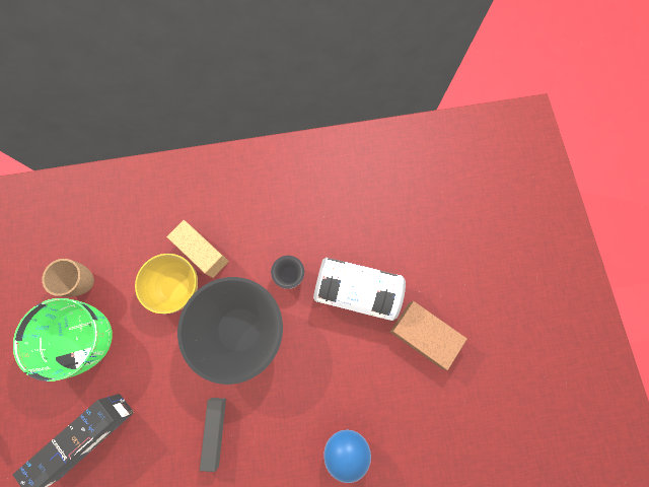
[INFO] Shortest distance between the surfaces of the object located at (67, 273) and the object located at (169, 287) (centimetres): 7
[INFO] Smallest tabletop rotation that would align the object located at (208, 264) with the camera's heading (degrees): 51
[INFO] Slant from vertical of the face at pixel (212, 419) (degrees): 90
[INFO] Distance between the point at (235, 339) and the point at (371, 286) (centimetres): 22
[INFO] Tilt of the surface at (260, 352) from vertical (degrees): 31
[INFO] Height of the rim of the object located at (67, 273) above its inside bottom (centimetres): 5
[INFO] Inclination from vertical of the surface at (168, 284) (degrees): 90
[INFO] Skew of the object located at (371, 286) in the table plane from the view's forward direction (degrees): 79
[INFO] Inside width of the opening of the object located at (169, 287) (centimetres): 8
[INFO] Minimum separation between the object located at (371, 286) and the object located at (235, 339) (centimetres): 5
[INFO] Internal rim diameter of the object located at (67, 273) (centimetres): 5
